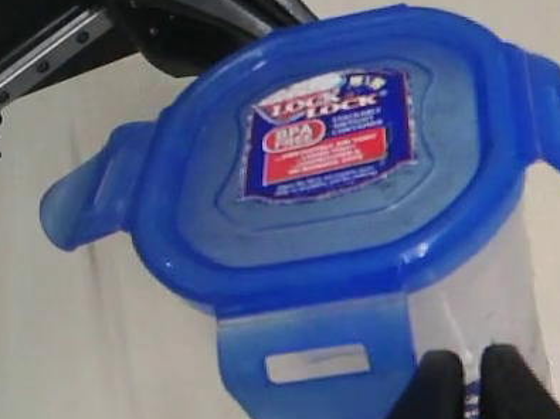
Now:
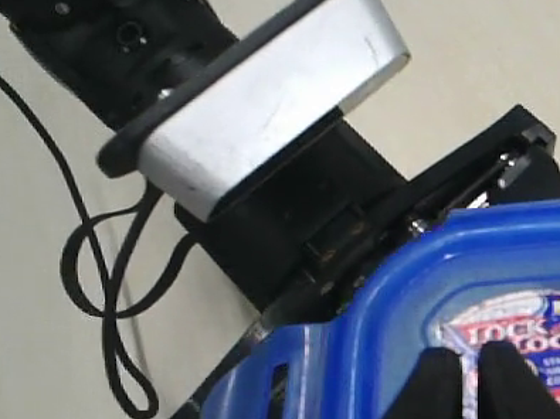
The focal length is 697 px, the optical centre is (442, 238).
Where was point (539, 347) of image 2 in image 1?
[331, 110]
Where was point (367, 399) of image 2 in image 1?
[181, 168]
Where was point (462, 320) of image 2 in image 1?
[270, 101]
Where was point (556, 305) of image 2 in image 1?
[352, 79]
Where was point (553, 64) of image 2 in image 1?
[532, 16]
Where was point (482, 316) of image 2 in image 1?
[287, 96]
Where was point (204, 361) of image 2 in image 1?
hidden
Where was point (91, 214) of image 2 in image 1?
hidden
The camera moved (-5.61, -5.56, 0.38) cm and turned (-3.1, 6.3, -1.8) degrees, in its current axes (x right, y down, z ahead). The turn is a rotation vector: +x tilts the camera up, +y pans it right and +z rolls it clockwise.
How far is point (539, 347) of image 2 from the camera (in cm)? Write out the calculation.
Same point in image 1: (331, 110)
Lens distortion: small
Corrected for the turn = (331, 110) rotated by (3.1, -6.3, 1.8) degrees = (254, 62)
Disparity in x = 254 - 539 = -285 px
Pixels from centre = 254 - 442 = -188 px
Depth = (focal length · move right - pixels from centre · move ahead) / disparity = (697 · (-5.61) - (-188) · 0.38) / (-285) = (-3910.17 - (-71.44)) / (-285) = -3838.73 / (-285) = 13.5 cm
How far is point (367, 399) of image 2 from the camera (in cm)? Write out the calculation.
Same point in image 1: (181, 168)
Lens distortion: small
Corrected for the turn = (181, 168) rotated by (3.1, -6.3, 1.8) degrees = (90, 115)
Disparity in y = 115 - 399 = -284 px
Pixels from centre = 115 - 238 = -123 px
Depth = (focal length · move down - pixels from centre · move ahead) / disparity = (697 · (-5.56) - (-123) · 0.38) / (-284) = (-3875.32 - (-46.74)) / (-284) = -3828.58 / (-284) = 13.5 cm
